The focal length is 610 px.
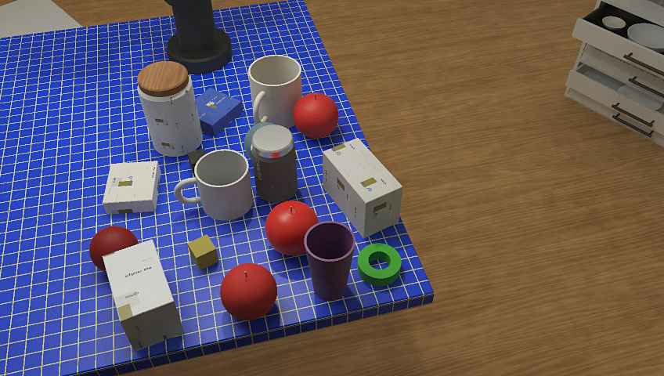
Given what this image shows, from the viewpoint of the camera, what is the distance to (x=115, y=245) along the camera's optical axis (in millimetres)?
827

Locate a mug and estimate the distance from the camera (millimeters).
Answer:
(275,96), 1030 millimeters

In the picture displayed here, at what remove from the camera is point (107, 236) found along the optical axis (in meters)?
0.830

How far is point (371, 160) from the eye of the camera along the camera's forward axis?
3.002 feet

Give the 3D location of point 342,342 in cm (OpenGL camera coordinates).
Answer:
(3.0, -43.6, -171.1)

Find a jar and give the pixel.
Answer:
(170,108)

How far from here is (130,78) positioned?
46.71 inches

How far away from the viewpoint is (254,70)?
1.066 metres

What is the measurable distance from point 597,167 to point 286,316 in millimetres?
1733

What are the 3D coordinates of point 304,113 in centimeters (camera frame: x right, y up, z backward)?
(-4.5, 12.4, -101.9)

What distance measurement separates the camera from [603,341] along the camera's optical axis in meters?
1.717

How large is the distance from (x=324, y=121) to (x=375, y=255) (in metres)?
0.264

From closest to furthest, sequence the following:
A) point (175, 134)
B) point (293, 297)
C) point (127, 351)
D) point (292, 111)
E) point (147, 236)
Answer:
1. point (127, 351)
2. point (293, 297)
3. point (147, 236)
4. point (175, 134)
5. point (292, 111)

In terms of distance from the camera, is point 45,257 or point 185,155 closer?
point 45,257

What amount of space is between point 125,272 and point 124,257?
0.025m

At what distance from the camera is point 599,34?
205.3 centimetres

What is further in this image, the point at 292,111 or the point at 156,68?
the point at 292,111

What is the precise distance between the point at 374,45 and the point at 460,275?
1.264 meters

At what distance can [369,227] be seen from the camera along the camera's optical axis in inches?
35.49
